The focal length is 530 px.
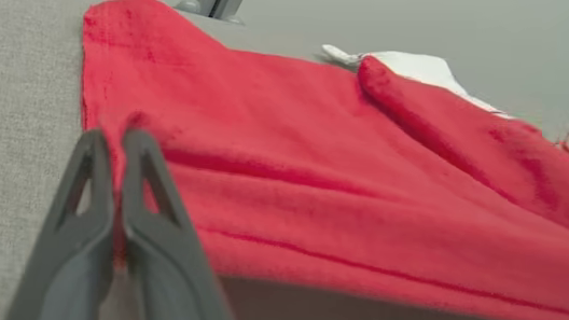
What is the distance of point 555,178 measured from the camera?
1.198 ft

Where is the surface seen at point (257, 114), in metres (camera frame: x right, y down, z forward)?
(-0.015, -0.026, 0.308)

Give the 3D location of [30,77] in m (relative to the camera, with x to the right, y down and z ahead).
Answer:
(-0.134, -0.044, 0.261)

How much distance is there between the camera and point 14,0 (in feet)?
1.05

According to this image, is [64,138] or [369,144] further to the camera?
[369,144]

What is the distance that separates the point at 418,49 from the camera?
0.91 m

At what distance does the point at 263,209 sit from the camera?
0.21 metres

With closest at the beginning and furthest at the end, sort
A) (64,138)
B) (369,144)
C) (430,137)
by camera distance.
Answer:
(64,138), (369,144), (430,137)

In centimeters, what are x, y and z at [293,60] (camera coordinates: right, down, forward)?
(0.7, -7.1, 38.6)

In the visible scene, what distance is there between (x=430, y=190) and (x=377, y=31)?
599 mm

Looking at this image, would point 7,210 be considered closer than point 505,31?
Yes

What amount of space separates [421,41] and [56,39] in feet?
2.29

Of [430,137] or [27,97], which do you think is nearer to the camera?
[27,97]

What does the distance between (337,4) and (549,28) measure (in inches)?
13.93

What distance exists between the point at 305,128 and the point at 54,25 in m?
0.17

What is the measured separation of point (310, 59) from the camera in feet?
1.42

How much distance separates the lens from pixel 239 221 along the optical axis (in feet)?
0.65

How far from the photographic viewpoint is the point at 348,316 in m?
0.25

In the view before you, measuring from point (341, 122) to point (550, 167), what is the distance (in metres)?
0.13

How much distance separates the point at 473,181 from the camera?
0.34 metres

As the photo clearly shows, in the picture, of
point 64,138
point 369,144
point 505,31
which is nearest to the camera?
point 64,138

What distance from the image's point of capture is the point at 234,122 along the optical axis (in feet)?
0.95

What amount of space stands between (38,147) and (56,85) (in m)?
0.05
